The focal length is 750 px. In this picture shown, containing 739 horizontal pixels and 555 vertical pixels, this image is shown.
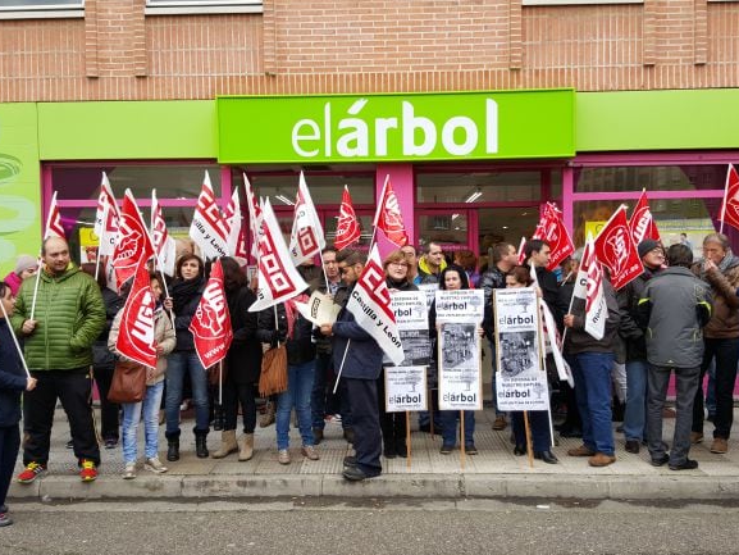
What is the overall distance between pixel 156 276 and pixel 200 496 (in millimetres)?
2091

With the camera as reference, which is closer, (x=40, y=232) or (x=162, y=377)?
(x=162, y=377)

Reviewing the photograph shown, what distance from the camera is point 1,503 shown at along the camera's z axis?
19.2 ft

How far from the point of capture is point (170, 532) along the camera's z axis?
557 centimetres

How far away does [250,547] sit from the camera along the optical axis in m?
5.19

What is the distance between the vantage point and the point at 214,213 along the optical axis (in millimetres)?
7854

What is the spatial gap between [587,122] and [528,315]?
401 cm

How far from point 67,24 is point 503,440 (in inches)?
307

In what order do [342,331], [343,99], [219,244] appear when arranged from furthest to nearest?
[343,99] > [219,244] > [342,331]

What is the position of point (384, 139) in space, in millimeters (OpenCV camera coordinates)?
(202, -1820, 9858)

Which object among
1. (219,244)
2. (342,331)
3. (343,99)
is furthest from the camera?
(343,99)

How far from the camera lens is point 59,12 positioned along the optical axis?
10.1 meters

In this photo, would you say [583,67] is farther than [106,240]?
Yes

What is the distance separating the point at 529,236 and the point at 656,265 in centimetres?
356

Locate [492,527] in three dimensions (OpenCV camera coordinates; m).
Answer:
(0.92, 1.86, 5.59)

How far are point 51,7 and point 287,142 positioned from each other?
372 centimetres

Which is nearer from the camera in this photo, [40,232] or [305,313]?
[305,313]

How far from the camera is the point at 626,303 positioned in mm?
7352

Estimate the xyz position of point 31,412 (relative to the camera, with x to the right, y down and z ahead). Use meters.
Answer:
(-2.96, 1.18, 6.59)

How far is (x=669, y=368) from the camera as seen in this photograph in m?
6.68

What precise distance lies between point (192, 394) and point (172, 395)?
34 cm

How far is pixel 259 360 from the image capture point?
7.15 meters

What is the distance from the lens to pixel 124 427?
21.5 feet
